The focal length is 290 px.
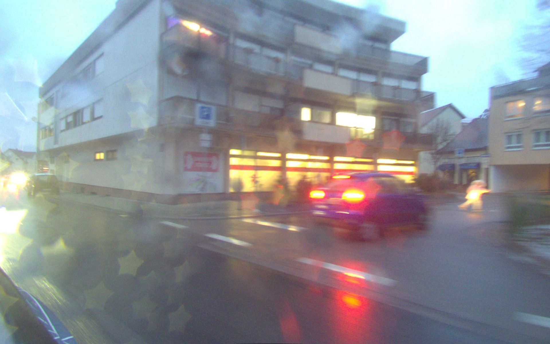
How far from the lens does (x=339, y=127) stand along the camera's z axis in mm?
17954

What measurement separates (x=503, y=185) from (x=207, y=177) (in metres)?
27.9

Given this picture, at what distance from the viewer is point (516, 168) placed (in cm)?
2719

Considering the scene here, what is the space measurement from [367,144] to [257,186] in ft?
25.7

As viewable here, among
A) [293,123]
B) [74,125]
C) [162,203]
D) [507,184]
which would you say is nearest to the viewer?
[162,203]

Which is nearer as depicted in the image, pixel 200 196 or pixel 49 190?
pixel 200 196

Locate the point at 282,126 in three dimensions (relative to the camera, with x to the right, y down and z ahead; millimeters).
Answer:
(733, -2684, 17891)

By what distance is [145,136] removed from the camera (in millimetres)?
15908

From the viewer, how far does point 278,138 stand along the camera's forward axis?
15.8 metres

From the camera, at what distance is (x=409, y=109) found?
2164 cm

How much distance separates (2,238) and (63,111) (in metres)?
23.5

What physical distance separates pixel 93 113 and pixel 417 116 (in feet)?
78.8

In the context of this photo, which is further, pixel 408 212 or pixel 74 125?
pixel 74 125

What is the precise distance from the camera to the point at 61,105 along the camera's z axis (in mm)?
26627

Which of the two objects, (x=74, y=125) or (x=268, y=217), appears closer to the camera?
(x=268, y=217)

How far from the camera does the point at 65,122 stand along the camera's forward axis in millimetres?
25480

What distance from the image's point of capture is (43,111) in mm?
33229

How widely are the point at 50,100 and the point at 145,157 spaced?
72.7 ft

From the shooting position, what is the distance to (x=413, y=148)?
67.1 feet

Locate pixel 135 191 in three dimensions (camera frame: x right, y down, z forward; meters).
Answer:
(-7.79, 1.12, 16.51)

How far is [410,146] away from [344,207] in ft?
55.1

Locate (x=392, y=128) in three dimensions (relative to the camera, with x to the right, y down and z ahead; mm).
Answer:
(9526, -3206, 22319)

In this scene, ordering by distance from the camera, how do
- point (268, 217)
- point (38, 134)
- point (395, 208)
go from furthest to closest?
1. point (38, 134)
2. point (268, 217)
3. point (395, 208)
